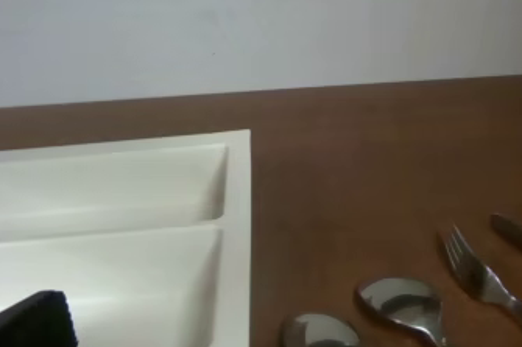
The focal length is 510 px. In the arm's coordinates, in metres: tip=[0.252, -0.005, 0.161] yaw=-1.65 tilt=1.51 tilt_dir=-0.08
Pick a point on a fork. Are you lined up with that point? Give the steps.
Fork: pixel (476, 276)
Going straight down, the gripper lands: below the image
Gap right in the image ≈ 0.103 m
Gap up in the image ≈ 0.181 m
Image right, in the arm's axes = (cos(yaw), sin(yaw)) = (cos(-1.65), sin(-1.65)) = (-0.079, -0.997)
Image up, in the arm's axes = (-sin(yaw), cos(yaw)) = (0.997, -0.079)
Move = gap right × image right + gap up × image up = 0.103 × (-0.079, -0.997) + 0.181 × (0.997, -0.079) = (0.172, -0.117) m
Target = tip + move = (0.252, -0.005) + (0.172, -0.117) = (0.424, -0.122) m
Distance to move = √(0.172² + (-0.117)²) = 0.208 m
Lined up (within 0.02 m)? 0.208 ≥ 0.02, so no
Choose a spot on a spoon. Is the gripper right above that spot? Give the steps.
Spoon: pixel (320, 341)
Going straight down, the gripper lands: below the image
Gap right in the image ≈ -0.001 m
Gap up in the image ≈ 0.134 m
Image right, in the arm's axes = (cos(yaw), sin(yaw)) = (cos(-1.65), sin(-1.65)) = (-0.079, -0.997)
Image up, in the arm's axes = (-sin(yaw), cos(yaw)) = (0.997, -0.079)
Move = gap right × image right + gap up × image up = -0.001 × (-0.079, -0.997) + 0.134 × (0.997, -0.079) = (0.134, -0.010) m
Target = tip + move = (0.252, -0.005) + (0.134, -0.010) = (0.386, -0.015) m
Distance to move = √(0.134² + (-0.010)²) = 0.134 m
Lined up (within 0.02 m)? 0.134 ≥ 0.02, so no
